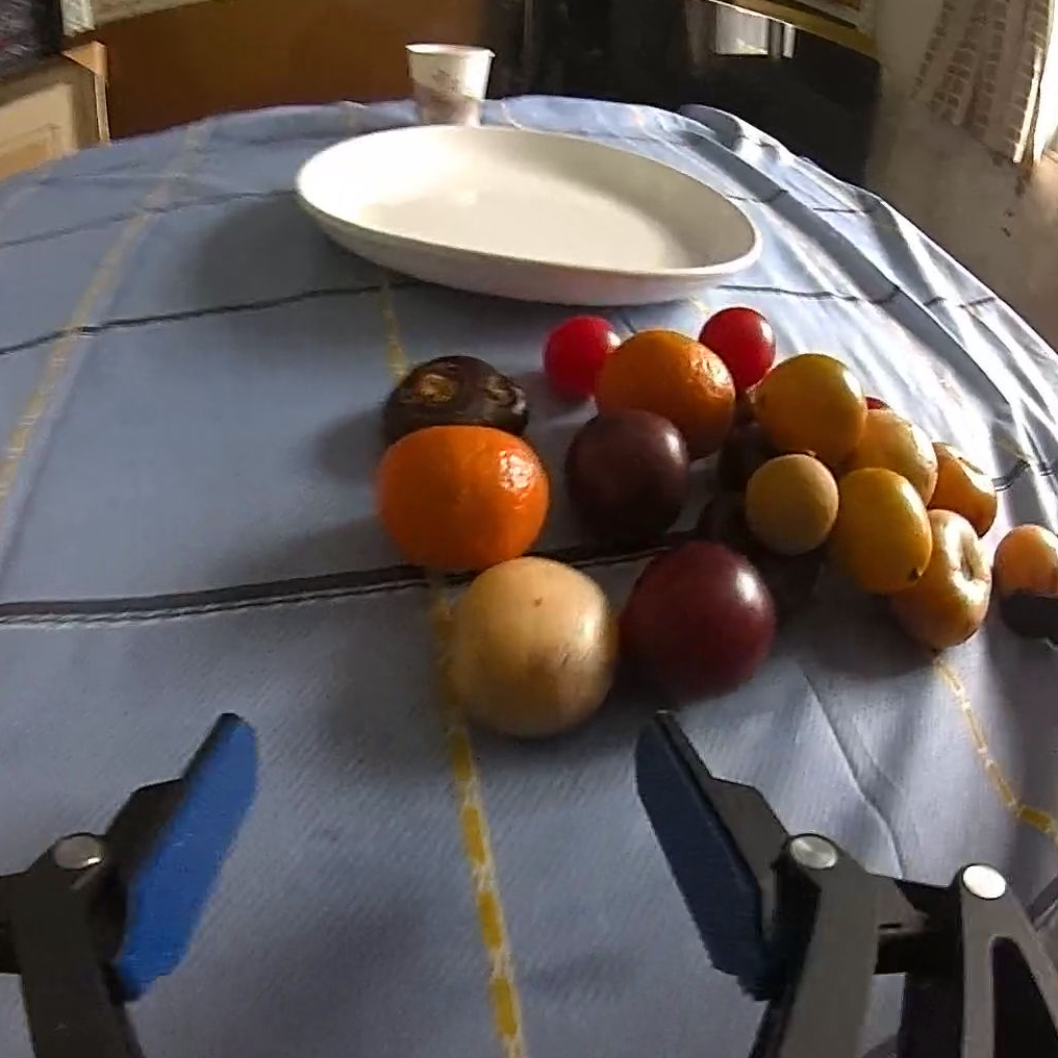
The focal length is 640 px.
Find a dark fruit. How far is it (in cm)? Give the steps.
Location: (625, 460)
Opposite edges: (627, 410), (627, 545)
Size in the image = 545 - 410 = 135 px
Physical size ≈ 4.0 cm
Distance from the camera = focal length * physical size / size in the image = 640 * 4.0 / 135 = 19.0 cm
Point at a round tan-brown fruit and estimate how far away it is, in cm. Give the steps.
Location: (533, 639)
Opposite edges: (534, 557), (534, 736)
Size in the image = 736 - 557 = 179 px
Physical size ≈ 4.3 cm
Distance from the camera = focal length * physical size / size in the image = 640 * 4.3 / 179 = 15.4 cm
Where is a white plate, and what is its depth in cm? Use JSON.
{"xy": [545, 217], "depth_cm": 34.4}
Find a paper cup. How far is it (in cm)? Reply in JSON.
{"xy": [452, 75], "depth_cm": 42.7}
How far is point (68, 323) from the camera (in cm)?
27.2
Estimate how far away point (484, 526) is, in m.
0.160
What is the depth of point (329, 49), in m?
0.973
